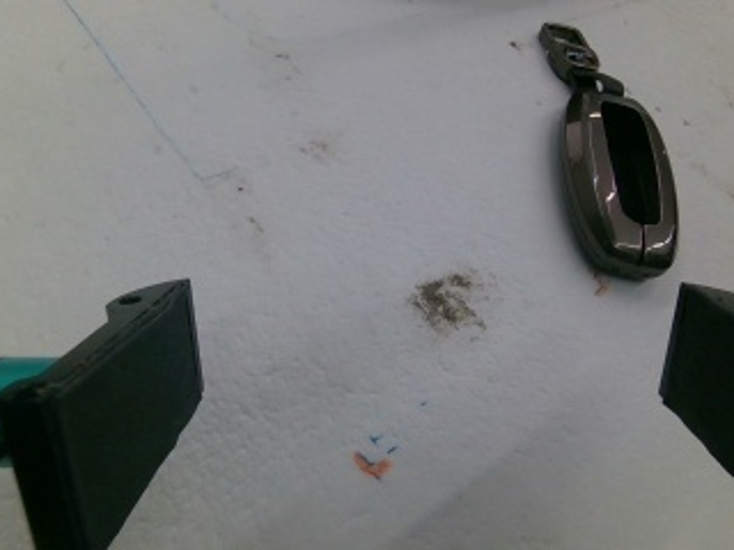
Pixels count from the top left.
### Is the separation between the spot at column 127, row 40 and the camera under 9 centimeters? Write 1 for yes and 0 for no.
0

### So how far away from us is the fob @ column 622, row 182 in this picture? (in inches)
6.9 inches

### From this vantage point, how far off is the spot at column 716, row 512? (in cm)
12.9 centimeters

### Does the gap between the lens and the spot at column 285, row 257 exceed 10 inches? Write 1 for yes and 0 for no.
0

